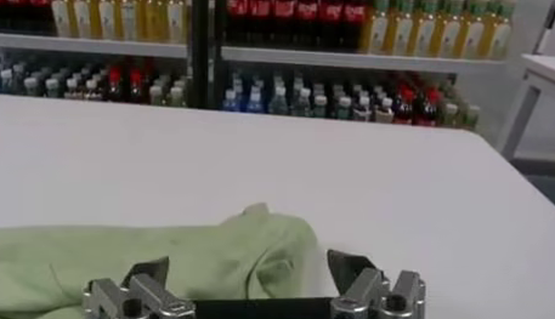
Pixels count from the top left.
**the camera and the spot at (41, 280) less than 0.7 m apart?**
Yes.

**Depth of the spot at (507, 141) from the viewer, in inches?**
It's 48.1 in away.

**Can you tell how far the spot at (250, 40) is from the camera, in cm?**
128.6 cm.

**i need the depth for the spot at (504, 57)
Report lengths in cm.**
Its depth is about 133.9 cm.

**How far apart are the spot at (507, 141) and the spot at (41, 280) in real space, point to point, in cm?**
Around 126.6 cm.

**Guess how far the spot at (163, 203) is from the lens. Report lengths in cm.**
Depth: 40.2 cm.

